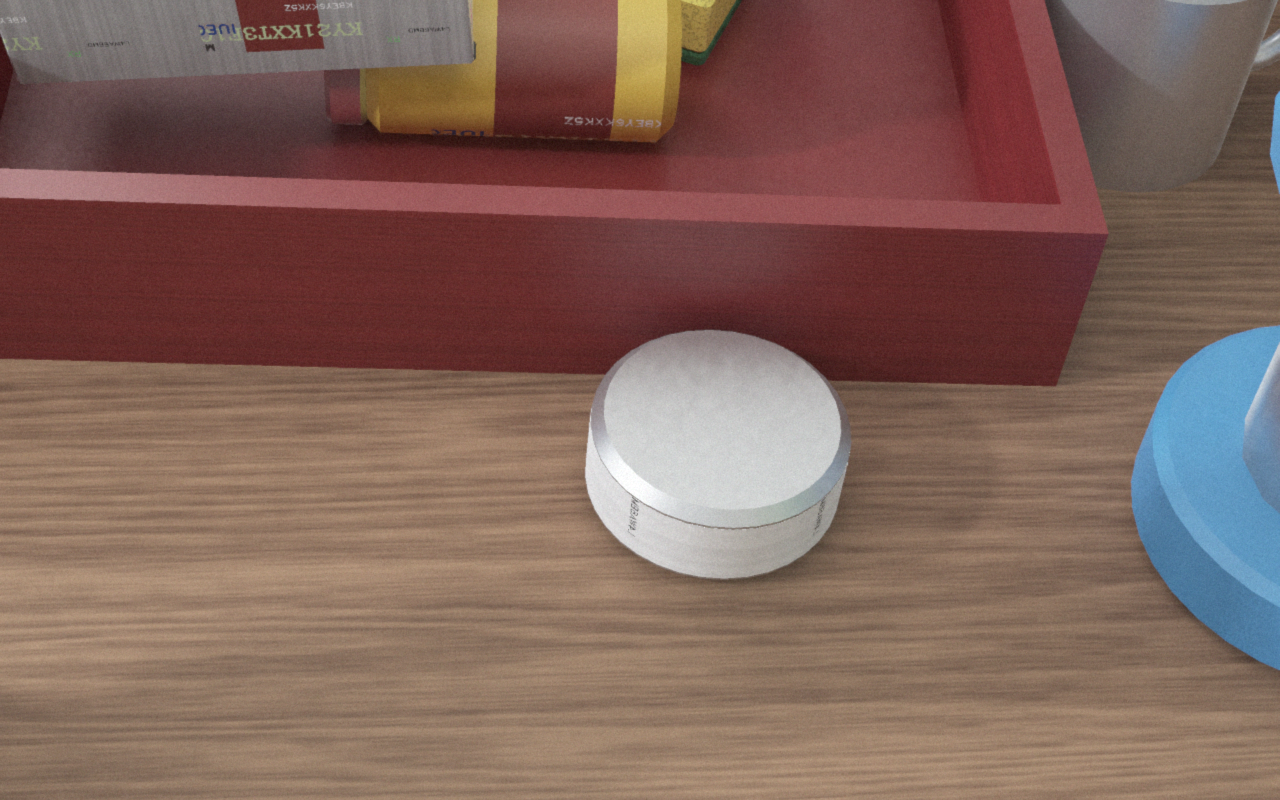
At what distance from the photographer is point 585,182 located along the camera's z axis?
2.581 ft

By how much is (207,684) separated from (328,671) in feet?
0.12

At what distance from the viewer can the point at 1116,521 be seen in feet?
2.30

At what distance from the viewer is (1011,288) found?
701mm

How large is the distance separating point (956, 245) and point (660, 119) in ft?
0.46

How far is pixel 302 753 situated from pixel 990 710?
0.693 ft

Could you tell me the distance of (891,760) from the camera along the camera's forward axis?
62.9cm

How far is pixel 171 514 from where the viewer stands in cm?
66.9

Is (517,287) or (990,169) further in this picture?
(990,169)

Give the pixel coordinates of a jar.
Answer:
[533,76]

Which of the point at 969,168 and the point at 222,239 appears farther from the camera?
the point at 969,168

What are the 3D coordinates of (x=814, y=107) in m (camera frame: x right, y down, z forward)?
(0.070, -0.117, 0.827)

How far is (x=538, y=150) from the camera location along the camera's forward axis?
79.6 cm

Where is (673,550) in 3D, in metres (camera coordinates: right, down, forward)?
(0.011, 0.048, 0.657)

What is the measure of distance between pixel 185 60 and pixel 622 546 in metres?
0.23

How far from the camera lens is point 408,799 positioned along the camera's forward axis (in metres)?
0.61

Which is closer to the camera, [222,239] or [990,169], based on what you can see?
[222,239]

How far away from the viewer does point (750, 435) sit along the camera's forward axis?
26.19 inches
